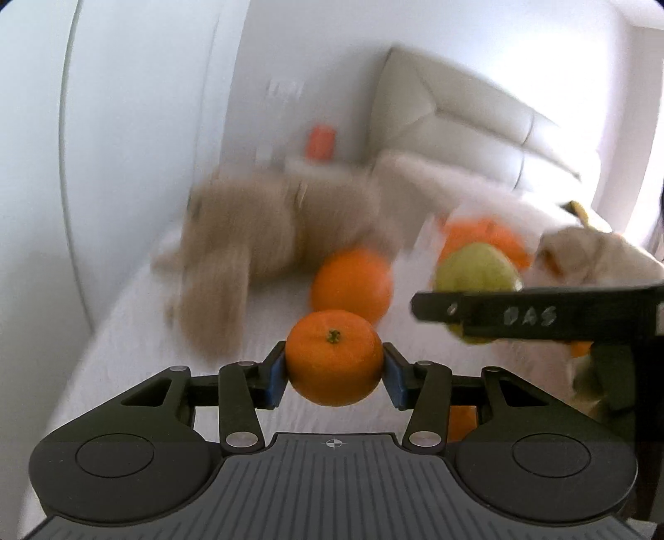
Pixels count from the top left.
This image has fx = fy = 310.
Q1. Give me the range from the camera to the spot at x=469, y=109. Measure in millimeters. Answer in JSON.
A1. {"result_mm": 1324}

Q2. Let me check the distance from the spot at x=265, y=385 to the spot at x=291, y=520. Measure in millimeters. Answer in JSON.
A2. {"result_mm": 55}

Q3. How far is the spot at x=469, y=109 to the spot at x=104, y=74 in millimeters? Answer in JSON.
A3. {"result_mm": 1569}

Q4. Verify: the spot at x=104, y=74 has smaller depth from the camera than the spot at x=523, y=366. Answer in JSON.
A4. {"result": false}

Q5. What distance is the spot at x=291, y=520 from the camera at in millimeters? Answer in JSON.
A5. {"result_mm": 39}

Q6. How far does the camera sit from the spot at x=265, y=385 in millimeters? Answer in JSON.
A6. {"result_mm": 92}

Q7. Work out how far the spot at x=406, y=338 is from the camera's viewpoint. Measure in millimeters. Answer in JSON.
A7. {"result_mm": 277}

